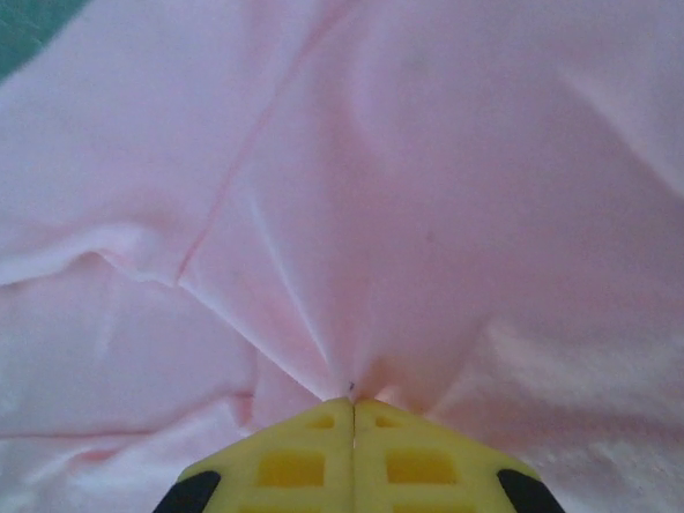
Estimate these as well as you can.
estimated depth of the point at (170, 28) ... 0.14 m
the point at (235, 328) depth ... 0.14 m
depth of the point at (527, 157) ... 0.09 m
